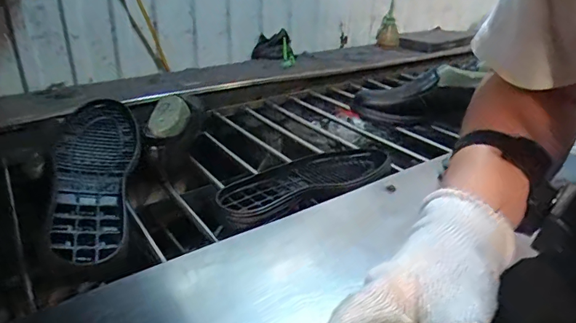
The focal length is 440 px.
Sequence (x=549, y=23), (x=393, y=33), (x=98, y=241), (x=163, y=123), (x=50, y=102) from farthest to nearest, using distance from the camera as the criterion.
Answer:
(x=393, y=33)
(x=50, y=102)
(x=163, y=123)
(x=98, y=241)
(x=549, y=23)

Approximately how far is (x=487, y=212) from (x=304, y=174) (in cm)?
38.8

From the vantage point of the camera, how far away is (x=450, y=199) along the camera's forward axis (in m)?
0.288

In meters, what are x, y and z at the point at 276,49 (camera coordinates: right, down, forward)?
(-0.034, -0.336, 1.304)

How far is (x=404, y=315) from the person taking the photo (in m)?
0.221

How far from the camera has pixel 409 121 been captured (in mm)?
875

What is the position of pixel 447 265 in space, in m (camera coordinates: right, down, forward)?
(0.084, 0.055, 0.229)

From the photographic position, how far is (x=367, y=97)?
895 millimetres

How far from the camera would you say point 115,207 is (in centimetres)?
52.5

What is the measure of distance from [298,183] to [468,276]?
0.416 meters

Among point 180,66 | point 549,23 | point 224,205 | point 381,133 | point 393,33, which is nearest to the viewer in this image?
point 549,23

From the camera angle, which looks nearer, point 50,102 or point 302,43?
point 50,102

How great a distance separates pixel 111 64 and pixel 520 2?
3.263 feet

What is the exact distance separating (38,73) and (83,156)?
0.502 meters

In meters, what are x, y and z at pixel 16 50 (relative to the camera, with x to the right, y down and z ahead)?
(-0.548, -0.226, 0.883)

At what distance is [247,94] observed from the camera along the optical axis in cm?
103.8

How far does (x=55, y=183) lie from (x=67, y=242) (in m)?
0.093

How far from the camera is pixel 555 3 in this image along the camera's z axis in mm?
298

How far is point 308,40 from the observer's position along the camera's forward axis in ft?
4.662

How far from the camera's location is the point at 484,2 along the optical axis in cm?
191.3

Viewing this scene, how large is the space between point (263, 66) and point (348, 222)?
0.822 meters

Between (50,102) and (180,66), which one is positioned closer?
(50,102)

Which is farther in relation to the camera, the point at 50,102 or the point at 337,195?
the point at 50,102
